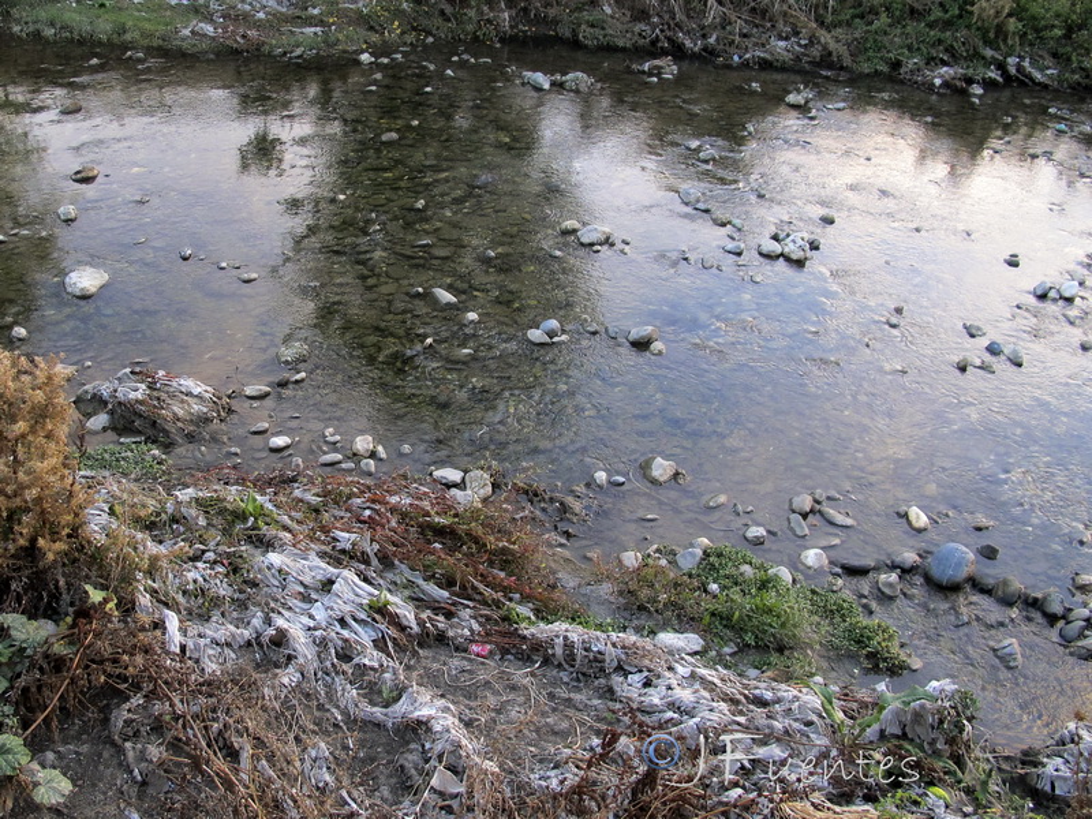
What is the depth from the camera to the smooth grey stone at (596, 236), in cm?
879.7
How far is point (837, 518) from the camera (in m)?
5.512
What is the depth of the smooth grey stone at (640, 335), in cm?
721.9
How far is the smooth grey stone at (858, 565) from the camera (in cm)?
512.1
